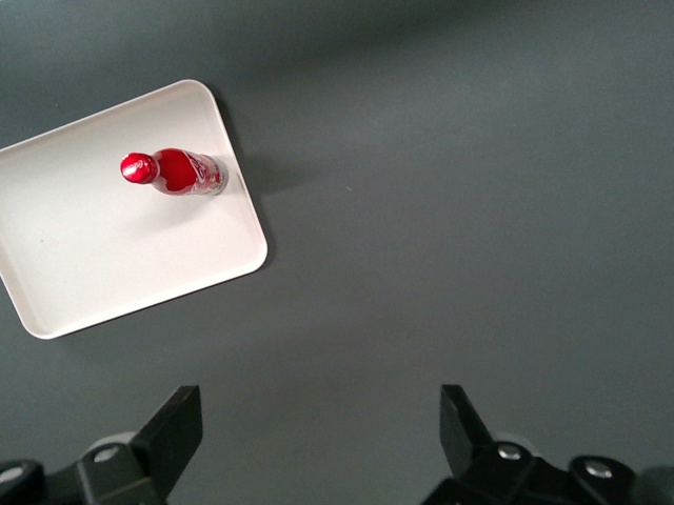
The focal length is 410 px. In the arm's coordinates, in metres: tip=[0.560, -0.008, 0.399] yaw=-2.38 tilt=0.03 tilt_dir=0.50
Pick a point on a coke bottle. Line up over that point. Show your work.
Coke bottle: at (174, 174)
Going straight down, the gripper lands at: (344, 255)
Offset right in the picture ≈ -0.164 m
Offset up in the picture ≈ 0.106 m
Picture right, in the arm's axes = (cos(yaw), sin(yaw)) = (cos(-2.38), sin(-2.38)) = (-0.724, -0.690)
Picture up, in the arm's axes = (-sin(yaw), cos(yaw)) = (0.690, -0.724)
Move = offset right × picture right + offset up × picture up = -0.164 × (-0.724, -0.690) + 0.106 × (0.690, -0.724) = (0.192, 0.036) m
Goal = tip + move = (0.560, -0.008) + (0.192, 0.036) = (0.752, 0.028) m
Distance to move = √(0.192² + 0.036²) = 0.195 m
Already lined up (within 0.02 m)? 0.195 ≥ 0.02, so no
